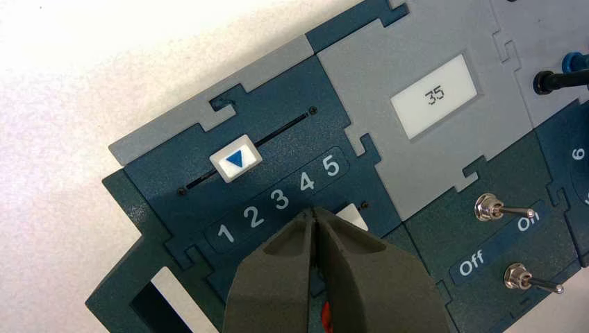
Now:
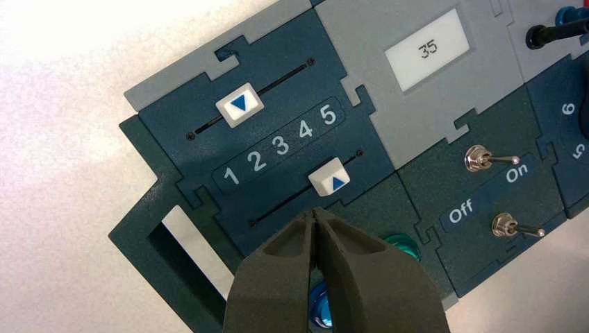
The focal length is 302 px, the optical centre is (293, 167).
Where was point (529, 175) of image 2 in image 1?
[541, 223]
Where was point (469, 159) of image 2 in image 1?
[479, 207]
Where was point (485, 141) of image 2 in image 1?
[495, 189]
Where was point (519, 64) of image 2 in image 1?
[527, 109]
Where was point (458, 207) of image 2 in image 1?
[469, 258]
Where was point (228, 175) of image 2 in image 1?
[223, 232]
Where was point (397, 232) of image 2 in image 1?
hidden
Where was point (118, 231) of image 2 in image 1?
[96, 298]
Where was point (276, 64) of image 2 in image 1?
[275, 113]
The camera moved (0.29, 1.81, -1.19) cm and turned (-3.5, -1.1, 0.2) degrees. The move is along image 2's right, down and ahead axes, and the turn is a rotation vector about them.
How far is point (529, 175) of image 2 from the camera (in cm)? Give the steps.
Match in image 1: (541, 223)
Lens distortion: small
With the camera's turn undone = (541, 223) rotated by (3.5, 1.1, -0.2) degrees = (549, 204)
Disparity in y = 204 − 175 = 29 px
Pixels from centre = 204 − 167 = 37 px
Depth = (focal length × move down − pixels from centre × move ahead) ÷ disparity = (302 × 1.81 − 37 × (-1.19)) ÷ 29 = (546.62 − (-44.03)) ÷ 29 = 590.65 ÷ 29 = 20.4 cm
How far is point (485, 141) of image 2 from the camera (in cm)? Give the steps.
Match in image 1: (495, 189)
Lens distortion: small
With the camera's turn undone = (495, 189) rotated by (3.5, 1.1, -0.2) degrees = (503, 170)
Disparity in y = 170 − 141 = 29 px
Pixels from centre = 170 − 167 = 3 px
Depth = (focal length × move down − pixels from centre × move ahead) ÷ disparity = (302 × 1.81 − 3 × (-1.19)) ÷ 29 = (546.62 − (-3.57)) ÷ 29 = 550.19 ÷ 29 = 19.0 cm
